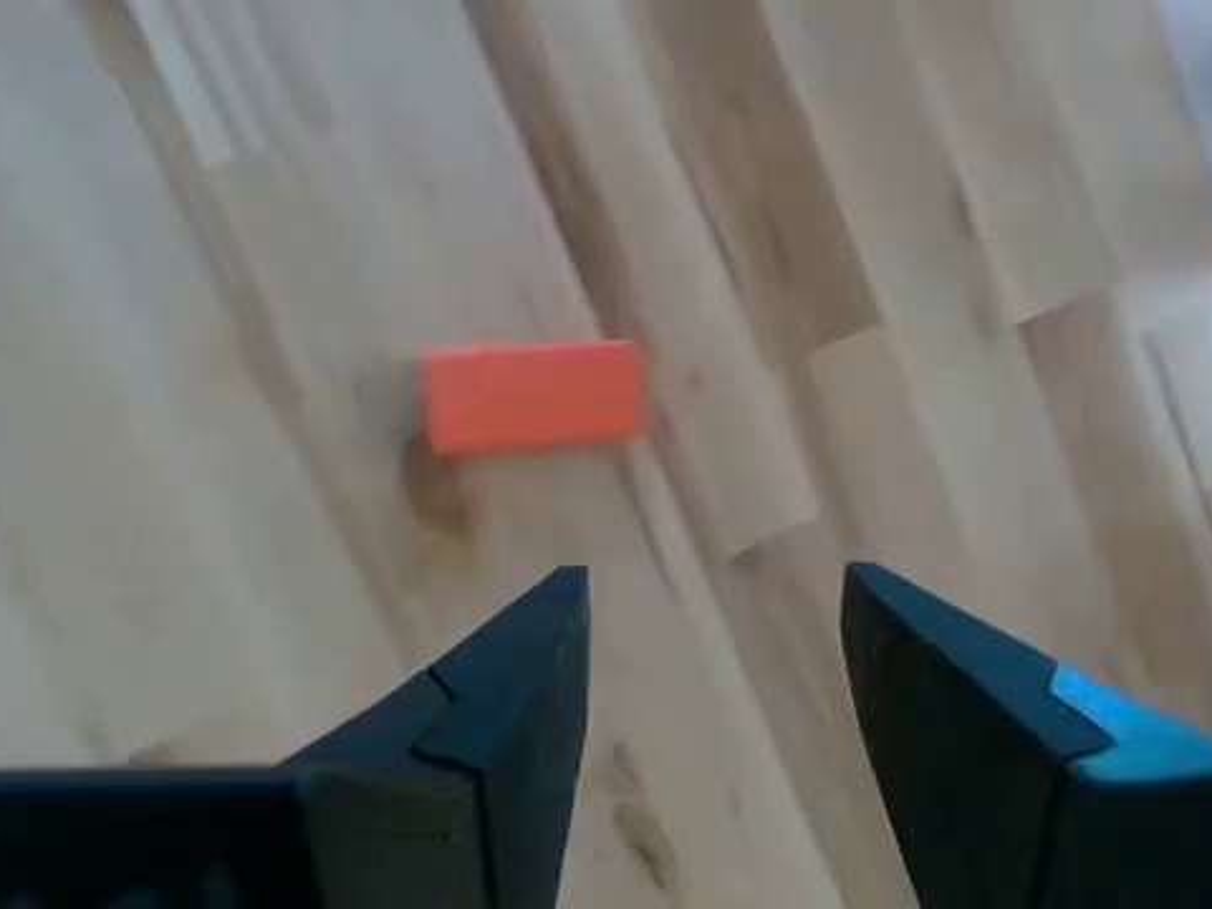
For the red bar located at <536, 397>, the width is 31 millimeters.
